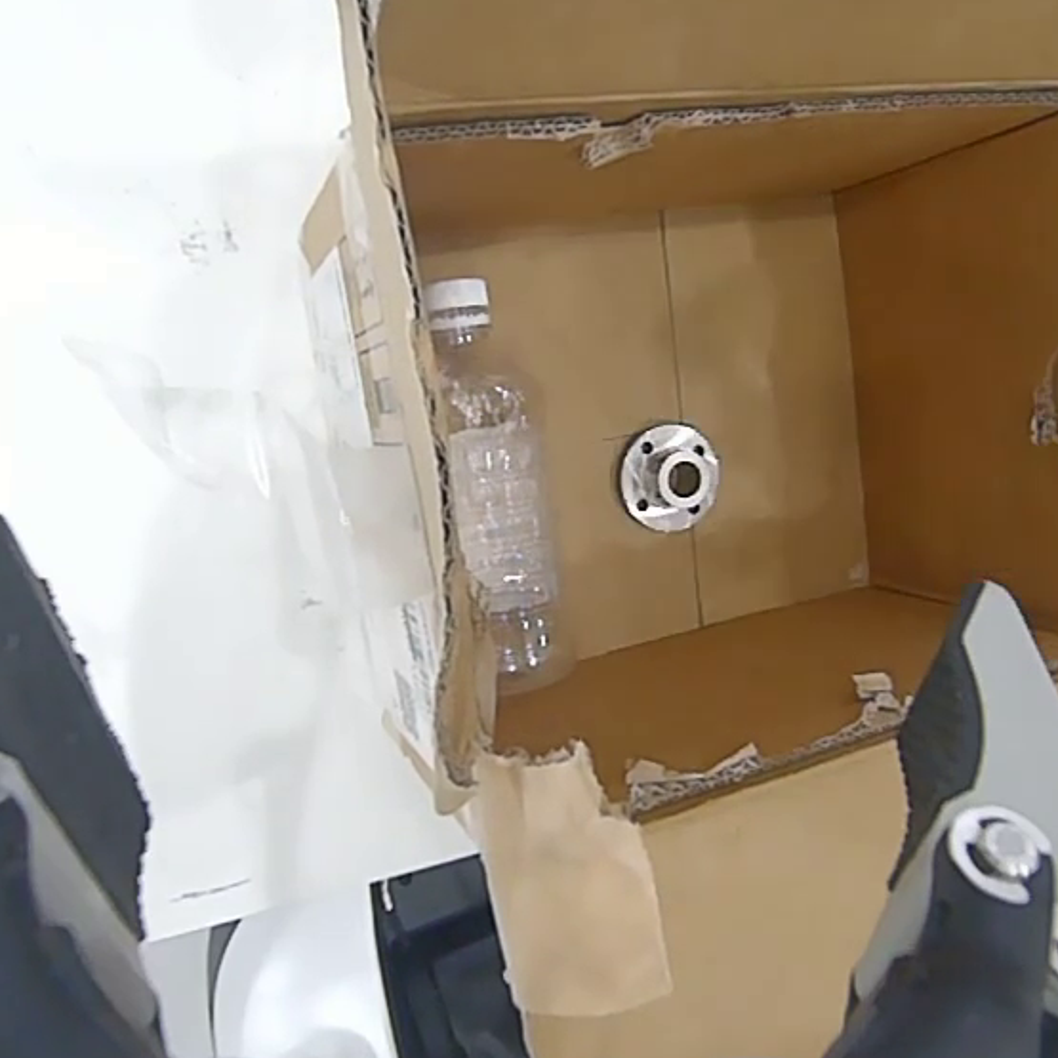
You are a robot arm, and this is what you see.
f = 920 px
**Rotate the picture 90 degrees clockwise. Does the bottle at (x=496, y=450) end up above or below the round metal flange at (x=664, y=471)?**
above

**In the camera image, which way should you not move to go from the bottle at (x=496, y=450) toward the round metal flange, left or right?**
left

